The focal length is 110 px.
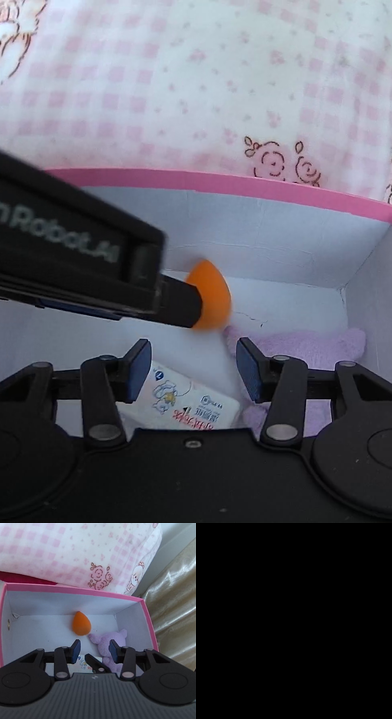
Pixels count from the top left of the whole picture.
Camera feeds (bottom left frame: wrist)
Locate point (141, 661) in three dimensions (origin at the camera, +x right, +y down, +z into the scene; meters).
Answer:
(0.040, 0.038, 0.095)

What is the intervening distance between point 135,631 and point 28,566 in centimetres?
29.1

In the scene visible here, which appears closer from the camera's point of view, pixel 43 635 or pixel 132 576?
pixel 43 635

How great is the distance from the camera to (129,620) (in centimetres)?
30.0

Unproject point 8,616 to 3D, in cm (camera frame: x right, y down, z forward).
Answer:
(-13.6, -0.5, 13.2)

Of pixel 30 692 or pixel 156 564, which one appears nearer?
pixel 30 692

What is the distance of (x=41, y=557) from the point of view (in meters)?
0.167

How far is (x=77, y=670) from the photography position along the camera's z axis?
0.672 feet

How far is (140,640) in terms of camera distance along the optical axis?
273mm

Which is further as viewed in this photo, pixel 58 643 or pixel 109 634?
pixel 109 634

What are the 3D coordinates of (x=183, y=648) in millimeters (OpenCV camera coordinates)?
(459, 151, 463)

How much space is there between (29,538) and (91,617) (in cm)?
23.1

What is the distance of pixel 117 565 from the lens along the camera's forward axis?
0.935ft

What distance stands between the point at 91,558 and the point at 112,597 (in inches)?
4.53

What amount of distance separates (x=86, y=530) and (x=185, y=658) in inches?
27.22

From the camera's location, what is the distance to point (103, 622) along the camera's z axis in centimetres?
30.7

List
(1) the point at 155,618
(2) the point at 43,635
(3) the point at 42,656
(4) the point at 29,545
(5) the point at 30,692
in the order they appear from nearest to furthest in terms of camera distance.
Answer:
(5) the point at 30,692 < (3) the point at 42,656 < (4) the point at 29,545 < (2) the point at 43,635 < (1) the point at 155,618

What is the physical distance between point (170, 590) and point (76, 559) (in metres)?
0.541

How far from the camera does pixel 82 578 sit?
10.49 inches

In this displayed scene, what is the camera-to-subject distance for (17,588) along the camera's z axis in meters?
0.110

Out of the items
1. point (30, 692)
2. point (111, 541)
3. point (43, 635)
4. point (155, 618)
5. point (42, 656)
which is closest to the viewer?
point (30, 692)

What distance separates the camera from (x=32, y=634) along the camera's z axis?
19.4 centimetres
